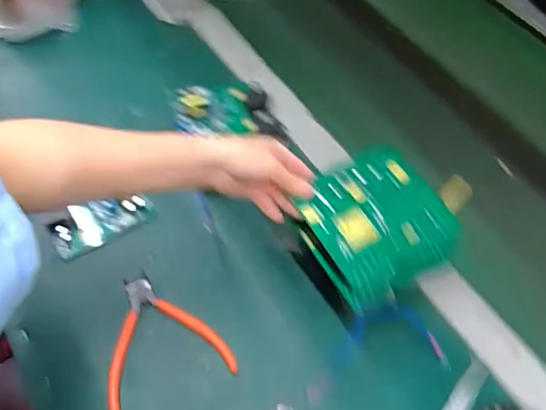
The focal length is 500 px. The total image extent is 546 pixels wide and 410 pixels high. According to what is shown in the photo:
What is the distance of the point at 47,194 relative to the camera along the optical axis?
0.41m

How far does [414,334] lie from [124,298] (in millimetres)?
299

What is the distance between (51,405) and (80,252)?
0.16 metres

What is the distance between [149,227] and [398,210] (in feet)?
0.89

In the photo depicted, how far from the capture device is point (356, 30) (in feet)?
2.46

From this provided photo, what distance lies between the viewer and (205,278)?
52.9cm

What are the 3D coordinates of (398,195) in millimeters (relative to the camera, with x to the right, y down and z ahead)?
(122, -9, 491)

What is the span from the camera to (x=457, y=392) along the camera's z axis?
481 millimetres

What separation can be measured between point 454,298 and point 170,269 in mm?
303

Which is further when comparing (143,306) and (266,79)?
(266,79)

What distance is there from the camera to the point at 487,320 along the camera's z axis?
0.53m

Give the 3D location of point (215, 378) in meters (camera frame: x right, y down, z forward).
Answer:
(-0.057, 0.170, 0.479)

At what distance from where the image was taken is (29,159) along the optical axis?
39.0 centimetres

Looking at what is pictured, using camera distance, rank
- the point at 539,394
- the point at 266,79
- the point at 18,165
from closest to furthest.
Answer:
the point at 18,165 → the point at 539,394 → the point at 266,79

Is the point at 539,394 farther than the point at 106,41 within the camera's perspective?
No

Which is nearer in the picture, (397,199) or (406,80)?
(397,199)

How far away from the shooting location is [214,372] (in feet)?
1.58

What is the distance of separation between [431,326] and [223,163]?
269 millimetres

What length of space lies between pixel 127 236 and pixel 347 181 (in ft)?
0.82

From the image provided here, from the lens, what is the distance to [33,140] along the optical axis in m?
0.39

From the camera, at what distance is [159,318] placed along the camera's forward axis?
0.50m

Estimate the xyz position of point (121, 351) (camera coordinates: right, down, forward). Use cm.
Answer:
(-14.6, 14.1, 46.8)

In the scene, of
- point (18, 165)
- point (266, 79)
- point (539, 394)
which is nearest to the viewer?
point (18, 165)
